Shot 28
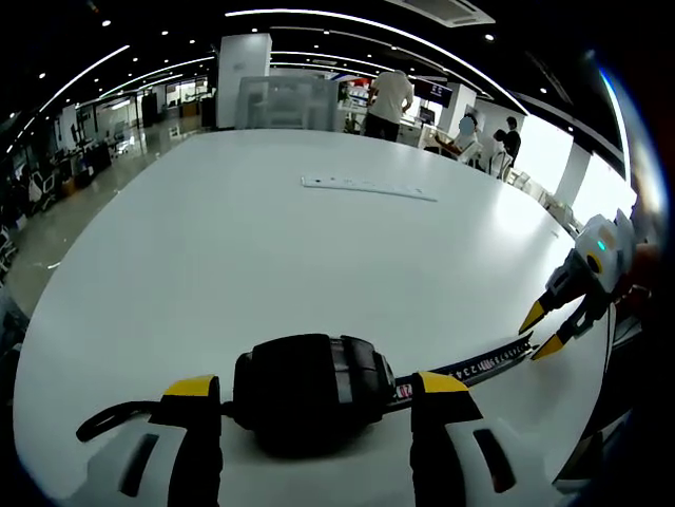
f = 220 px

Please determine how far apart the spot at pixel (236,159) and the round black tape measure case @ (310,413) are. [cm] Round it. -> 55 cm
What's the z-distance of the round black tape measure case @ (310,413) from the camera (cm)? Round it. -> 7 cm
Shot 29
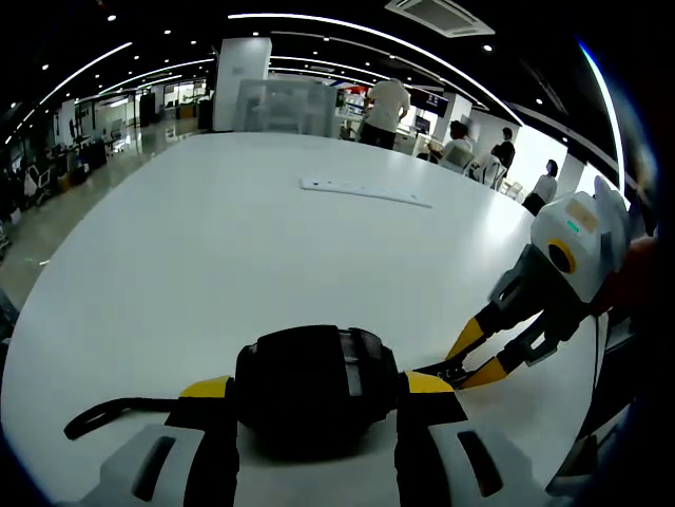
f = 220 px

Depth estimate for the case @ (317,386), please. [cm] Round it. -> 8 cm
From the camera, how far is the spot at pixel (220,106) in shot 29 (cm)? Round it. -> 380 cm
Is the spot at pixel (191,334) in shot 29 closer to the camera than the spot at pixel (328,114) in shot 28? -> yes
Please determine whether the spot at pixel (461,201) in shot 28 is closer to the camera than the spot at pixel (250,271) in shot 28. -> no
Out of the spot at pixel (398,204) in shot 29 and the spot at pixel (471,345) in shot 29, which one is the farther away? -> the spot at pixel (398,204) in shot 29
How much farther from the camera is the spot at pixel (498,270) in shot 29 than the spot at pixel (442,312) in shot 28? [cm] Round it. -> 11 cm
